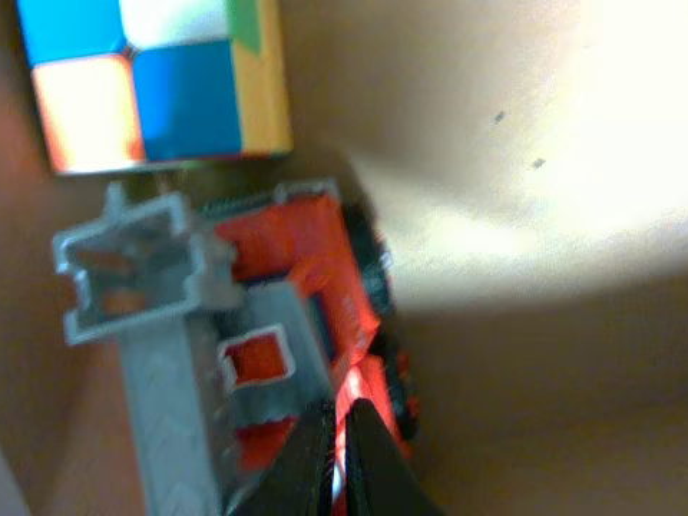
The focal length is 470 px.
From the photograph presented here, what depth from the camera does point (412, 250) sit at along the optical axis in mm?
156

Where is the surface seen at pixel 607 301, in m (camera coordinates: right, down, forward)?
(0.086, 0.014, 0.153)

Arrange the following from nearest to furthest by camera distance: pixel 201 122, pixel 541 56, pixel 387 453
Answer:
pixel 387 453 < pixel 201 122 < pixel 541 56

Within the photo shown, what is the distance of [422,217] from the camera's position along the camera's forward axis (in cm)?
15.4

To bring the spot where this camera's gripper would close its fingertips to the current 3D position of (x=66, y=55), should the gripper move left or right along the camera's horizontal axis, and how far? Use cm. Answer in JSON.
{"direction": "left", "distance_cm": 6.6}

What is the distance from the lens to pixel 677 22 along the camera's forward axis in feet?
0.446

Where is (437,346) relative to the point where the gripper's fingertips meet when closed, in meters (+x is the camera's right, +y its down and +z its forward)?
(0.036, -0.004, 0.066)

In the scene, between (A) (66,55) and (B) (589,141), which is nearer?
(A) (66,55)

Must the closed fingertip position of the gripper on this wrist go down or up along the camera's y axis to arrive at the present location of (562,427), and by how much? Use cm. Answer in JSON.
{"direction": "down", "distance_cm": 2.5}

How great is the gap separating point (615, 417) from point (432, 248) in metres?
0.087

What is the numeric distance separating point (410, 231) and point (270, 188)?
4.9cm

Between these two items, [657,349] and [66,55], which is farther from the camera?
[657,349]

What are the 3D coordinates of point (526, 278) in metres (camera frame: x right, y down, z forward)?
(0.060, 0.007, 0.155)

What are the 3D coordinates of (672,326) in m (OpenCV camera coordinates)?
(0.107, 0.022, 0.153)

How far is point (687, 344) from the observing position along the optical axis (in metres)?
0.154

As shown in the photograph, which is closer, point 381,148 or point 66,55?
point 66,55

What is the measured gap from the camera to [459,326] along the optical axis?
159 mm

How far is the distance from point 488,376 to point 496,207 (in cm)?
5.8

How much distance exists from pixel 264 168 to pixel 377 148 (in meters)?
0.038

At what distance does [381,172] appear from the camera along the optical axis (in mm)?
152

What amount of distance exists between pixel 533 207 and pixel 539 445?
0.082 m

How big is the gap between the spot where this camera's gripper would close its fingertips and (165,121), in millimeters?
79

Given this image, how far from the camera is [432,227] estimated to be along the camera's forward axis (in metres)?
0.154

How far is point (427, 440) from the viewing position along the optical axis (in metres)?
0.168

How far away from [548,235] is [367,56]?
0.266 ft

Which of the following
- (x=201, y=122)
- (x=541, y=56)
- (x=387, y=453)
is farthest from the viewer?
(x=541, y=56)

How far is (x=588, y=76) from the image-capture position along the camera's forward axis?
14.1 cm
